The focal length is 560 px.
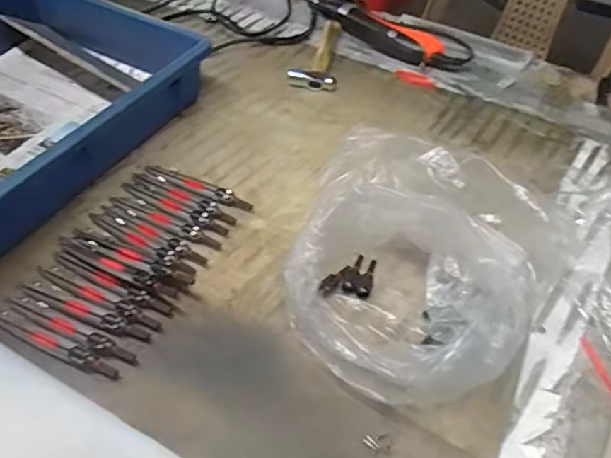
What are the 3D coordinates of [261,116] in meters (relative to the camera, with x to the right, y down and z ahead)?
(-0.054, -0.137, 0.685)

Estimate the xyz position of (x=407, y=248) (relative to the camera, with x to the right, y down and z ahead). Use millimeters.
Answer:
(98, 19, 546)

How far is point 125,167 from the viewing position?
1.993ft

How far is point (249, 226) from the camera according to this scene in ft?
1.841

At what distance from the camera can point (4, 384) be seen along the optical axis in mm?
413

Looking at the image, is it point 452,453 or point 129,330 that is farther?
point 129,330

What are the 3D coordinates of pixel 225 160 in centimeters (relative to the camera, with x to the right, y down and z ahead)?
(-9.0, -7.7, 63.1)

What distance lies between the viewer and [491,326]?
0.452 metres

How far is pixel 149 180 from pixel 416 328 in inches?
12.13

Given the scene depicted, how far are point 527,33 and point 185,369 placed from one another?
3.339 ft

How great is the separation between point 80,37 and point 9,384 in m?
0.542

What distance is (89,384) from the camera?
0.432 m

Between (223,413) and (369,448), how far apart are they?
0.112m

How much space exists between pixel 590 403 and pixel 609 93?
46.3 cm

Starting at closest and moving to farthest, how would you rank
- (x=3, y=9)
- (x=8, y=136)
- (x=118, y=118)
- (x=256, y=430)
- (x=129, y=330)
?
(x=256, y=430)
(x=129, y=330)
(x=118, y=118)
(x=8, y=136)
(x=3, y=9)

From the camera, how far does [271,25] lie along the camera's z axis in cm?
82.3

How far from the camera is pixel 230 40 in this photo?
0.785 metres

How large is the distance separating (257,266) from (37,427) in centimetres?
22.3

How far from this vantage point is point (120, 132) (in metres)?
0.577

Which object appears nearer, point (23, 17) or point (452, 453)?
point (452, 453)

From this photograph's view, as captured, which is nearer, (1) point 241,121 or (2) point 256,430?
(2) point 256,430

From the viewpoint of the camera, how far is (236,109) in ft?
2.272

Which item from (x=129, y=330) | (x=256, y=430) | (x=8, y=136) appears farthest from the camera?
(x=8, y=136)
